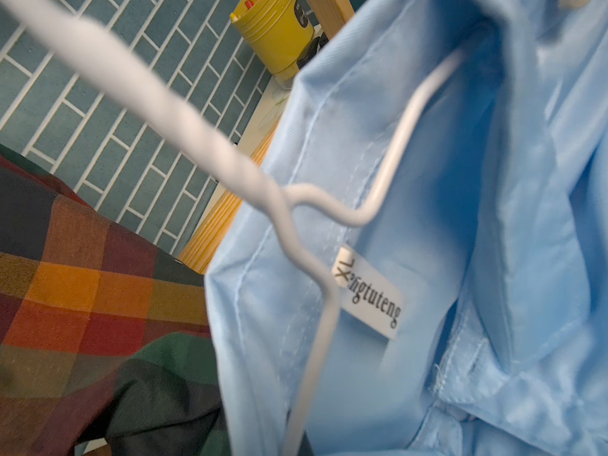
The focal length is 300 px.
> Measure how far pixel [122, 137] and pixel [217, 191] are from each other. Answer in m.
0.198 m
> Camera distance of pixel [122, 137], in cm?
54.0 cm
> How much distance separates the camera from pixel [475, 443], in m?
0.123 m
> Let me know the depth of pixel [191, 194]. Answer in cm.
64.8 cm
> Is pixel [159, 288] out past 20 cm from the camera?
yes
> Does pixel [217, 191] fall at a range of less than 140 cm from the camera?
yes
